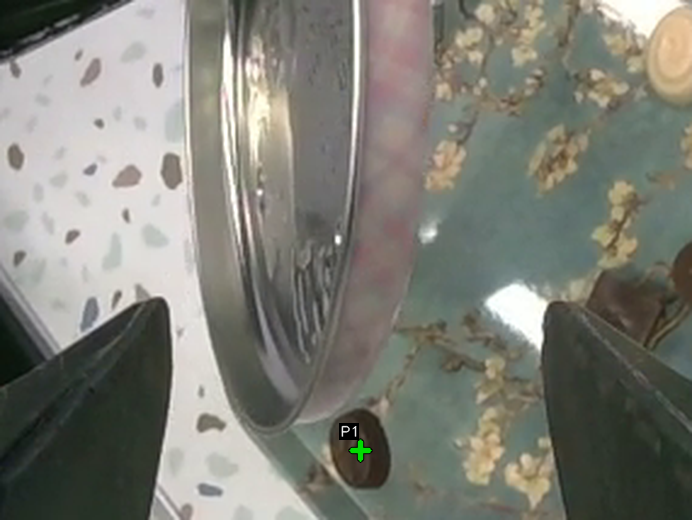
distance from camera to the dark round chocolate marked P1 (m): 0.425
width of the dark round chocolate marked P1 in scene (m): 0.027
